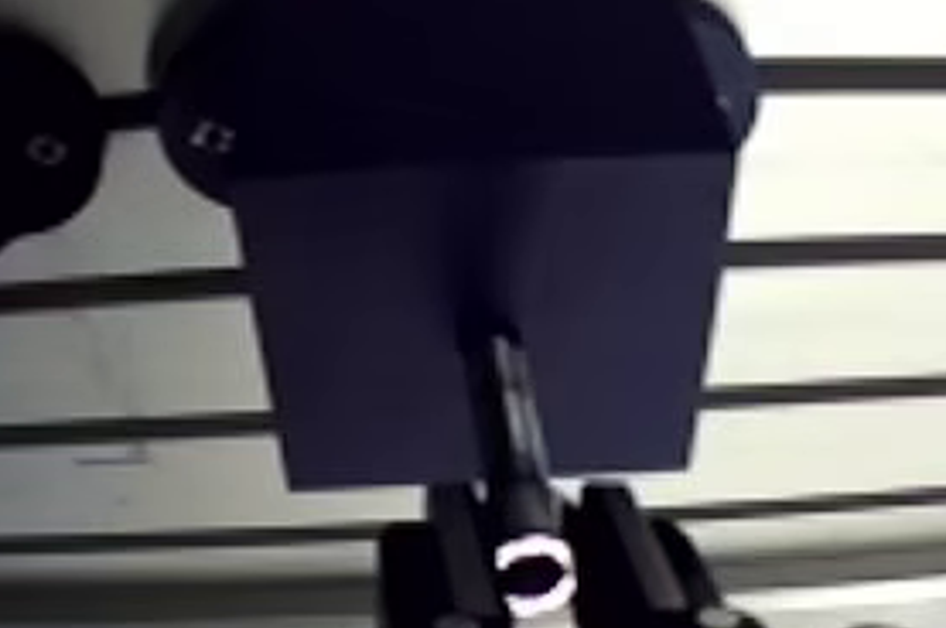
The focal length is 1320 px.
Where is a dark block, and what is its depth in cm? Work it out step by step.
Pixel: (452, 117)
Edges: (238, 216), (729, 190)
Span in the image = √((729 − 238)² + (216 − 190)²) = 492 px
Real span ≈ 7.3 cm
Depth = focal length × real span / span in the image = 1320 × 7.3 / 492 = 19.6 cm
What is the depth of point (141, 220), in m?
0.29
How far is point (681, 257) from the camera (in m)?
0.20
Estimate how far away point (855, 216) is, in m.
0.28
